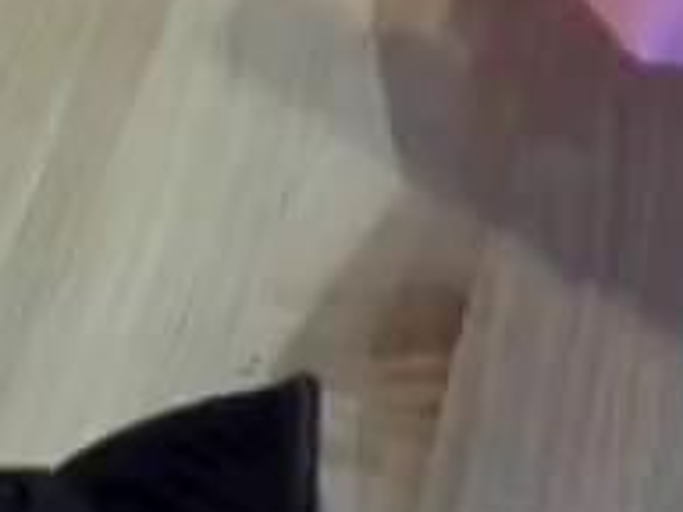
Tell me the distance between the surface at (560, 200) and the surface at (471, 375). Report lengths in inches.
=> 1.9 inches.
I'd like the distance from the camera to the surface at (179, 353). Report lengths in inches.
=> 11.3 inches.
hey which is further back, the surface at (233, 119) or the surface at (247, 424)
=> The surface at (233, 119).
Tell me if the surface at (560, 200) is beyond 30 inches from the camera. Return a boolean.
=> False
